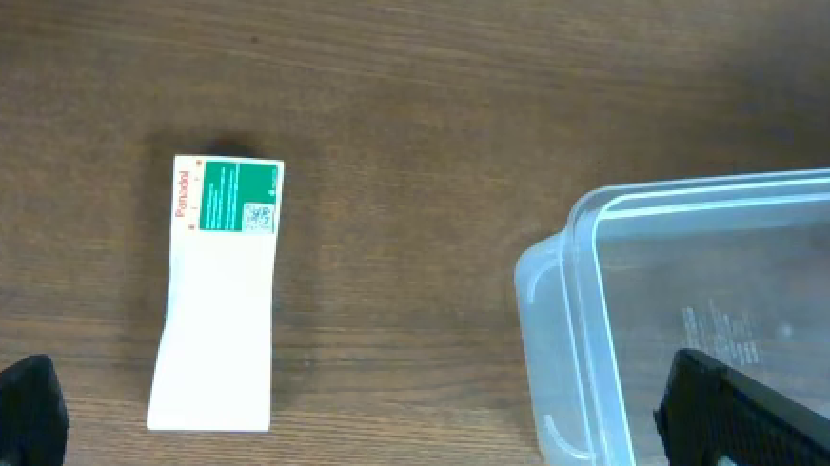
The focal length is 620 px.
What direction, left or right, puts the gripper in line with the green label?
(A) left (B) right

A

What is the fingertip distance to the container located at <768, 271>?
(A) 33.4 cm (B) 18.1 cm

A

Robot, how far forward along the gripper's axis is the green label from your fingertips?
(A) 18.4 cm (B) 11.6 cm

A

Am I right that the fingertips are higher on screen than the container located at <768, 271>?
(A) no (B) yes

A

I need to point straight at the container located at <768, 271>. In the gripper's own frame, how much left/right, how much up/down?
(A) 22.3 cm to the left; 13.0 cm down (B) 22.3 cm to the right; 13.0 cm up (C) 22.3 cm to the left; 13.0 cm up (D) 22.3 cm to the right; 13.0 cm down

D

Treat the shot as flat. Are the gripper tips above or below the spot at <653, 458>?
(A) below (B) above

B

